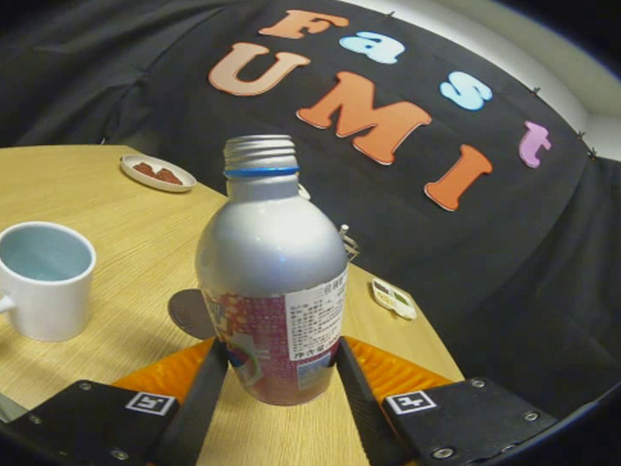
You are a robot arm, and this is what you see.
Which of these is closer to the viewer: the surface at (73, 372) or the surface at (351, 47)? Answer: the surface at (73, 372)
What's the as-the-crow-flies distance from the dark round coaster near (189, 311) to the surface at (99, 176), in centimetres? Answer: 47.2 cm
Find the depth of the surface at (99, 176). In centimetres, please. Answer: 48.7 cm
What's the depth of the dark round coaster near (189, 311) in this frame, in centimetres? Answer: 29.5 cm
